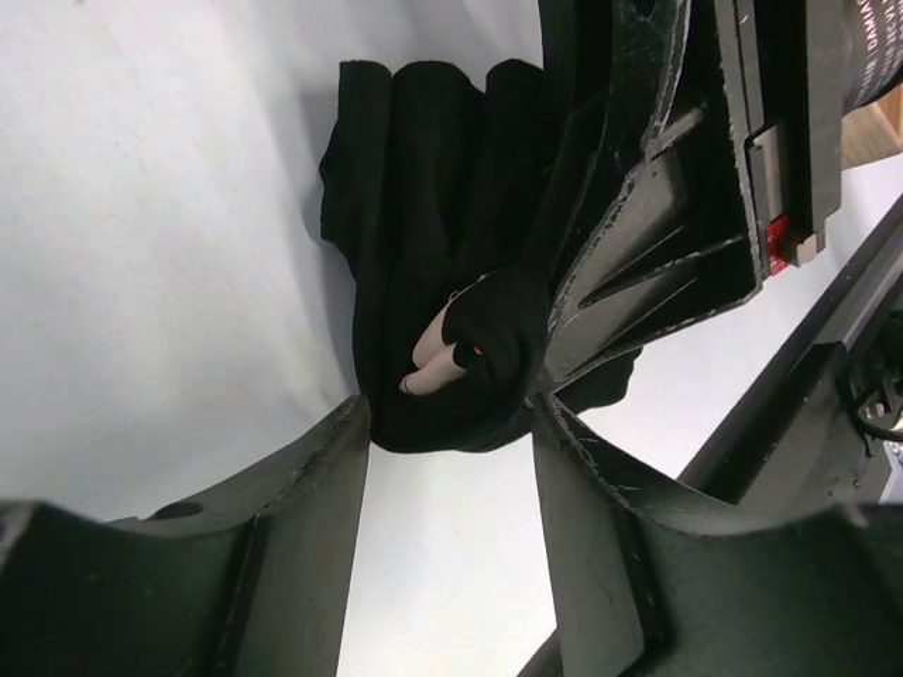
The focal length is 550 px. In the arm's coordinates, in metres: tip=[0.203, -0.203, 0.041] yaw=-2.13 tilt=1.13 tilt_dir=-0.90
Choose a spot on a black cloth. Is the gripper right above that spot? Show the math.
Black cloth: at (433, 168)
Going straight down, the gripper lands at: (441, 400)
Offset right in the picture ≈ 0.006 m
Offset up in the picture ≈ 0.073 m
Picture right, in the arm's axes = (cos(yaw), sin(yaw)) = (cos(-2.13), sin(-2.13)) = (-0.531, -0.848)
Picture up, in the arm's axes = (-sin(yaw), cos(yaw)) = (0.848, -0.531)
Move = offset right · picture right + offset up · picture up = 0.006 · (-0.531, -0.848) + 0.073 · (0.848, -0.531) = (0.059, -0.044) m
Goal = tip + move = (0.203, -0.203) + (0.059, -0.044) = (0.262, -0.247) m
Distance to move = √(0.059² + (-0.044)²) = 0.074 m
Lined up (within 0.02 m)? 0.074 ≥ 0.02, so no
